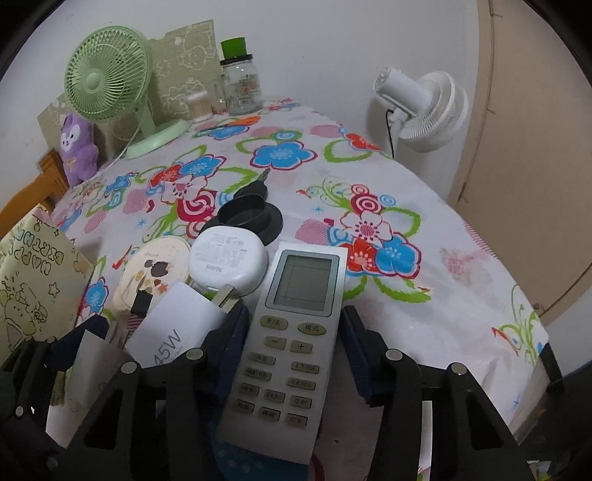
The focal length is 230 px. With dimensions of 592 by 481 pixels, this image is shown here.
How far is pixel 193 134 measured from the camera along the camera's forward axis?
1.260 ft

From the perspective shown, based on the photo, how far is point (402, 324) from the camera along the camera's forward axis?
0.385ft

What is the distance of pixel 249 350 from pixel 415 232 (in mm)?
147

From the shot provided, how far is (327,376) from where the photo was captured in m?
0.089

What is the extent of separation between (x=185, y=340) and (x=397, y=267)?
0.136m

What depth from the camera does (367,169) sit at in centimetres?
22.5

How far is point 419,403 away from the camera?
0.164ft

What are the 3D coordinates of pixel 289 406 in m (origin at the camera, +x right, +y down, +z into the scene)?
(-0.002, 0.065, 0.081)

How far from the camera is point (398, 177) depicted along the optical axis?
21.2 cm

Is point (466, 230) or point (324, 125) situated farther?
point (324, 125)

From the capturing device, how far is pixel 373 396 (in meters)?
0.064

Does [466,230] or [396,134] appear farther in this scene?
[396,134]

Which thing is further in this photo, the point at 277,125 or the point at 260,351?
the point at 277,125

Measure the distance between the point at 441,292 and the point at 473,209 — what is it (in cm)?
116.1

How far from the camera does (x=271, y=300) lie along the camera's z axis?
0.117 meters

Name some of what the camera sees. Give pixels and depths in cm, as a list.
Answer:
- white remote control (296, 333): 10.3 cm
- flowered tablecloth (370, 178): 21.3 cm

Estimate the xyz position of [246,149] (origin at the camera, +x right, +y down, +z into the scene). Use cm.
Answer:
(-6.6, -14.3, 28.6)

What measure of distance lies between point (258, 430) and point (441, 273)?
147 mm
